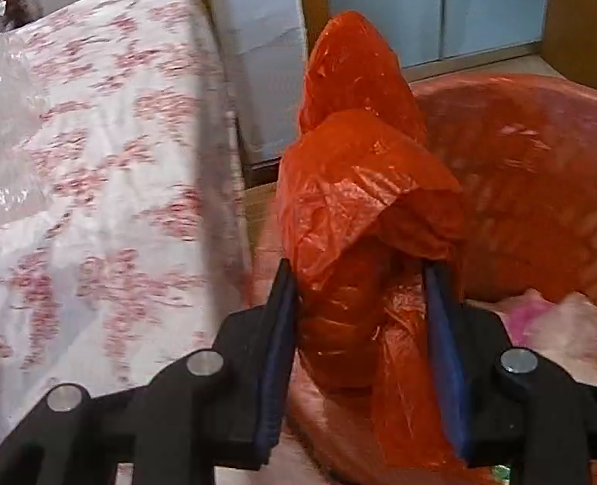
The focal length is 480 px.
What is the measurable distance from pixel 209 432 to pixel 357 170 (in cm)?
6.6

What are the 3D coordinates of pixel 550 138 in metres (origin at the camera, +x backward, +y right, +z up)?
(-0.302, 0.182, 0.071)

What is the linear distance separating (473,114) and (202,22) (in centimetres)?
30.7

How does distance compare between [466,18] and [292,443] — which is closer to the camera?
[292,443]

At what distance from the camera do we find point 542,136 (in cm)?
30.5

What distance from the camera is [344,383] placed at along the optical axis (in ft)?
0.379

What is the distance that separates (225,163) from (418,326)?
0.964 feet

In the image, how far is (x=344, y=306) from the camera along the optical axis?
0.107 metres

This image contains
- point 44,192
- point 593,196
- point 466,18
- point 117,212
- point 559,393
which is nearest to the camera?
point 559,393

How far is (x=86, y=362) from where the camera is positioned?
19.8 centimetres

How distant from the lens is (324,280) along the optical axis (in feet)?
0.348

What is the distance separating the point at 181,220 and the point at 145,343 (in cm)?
7.2

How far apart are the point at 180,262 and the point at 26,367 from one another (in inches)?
3.81

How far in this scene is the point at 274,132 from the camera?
1256mm

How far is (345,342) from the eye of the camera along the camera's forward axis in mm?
109

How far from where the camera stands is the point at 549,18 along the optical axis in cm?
143.2

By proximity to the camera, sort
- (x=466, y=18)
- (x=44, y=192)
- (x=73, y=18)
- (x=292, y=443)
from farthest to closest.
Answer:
(x=466, y=18), (x=73, y=18), (x=44, y=192), (x=292, y=443)

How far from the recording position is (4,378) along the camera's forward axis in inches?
7.65

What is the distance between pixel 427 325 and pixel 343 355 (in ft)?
0.069

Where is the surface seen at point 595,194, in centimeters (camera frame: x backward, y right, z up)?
(-30.6, 22.2, 2.9)

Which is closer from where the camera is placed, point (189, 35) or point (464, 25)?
point (189, 35)

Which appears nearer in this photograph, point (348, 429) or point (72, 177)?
point (348, 429)

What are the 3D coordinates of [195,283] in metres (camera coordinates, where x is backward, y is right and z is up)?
(-0.219, -0.048, -0.020)
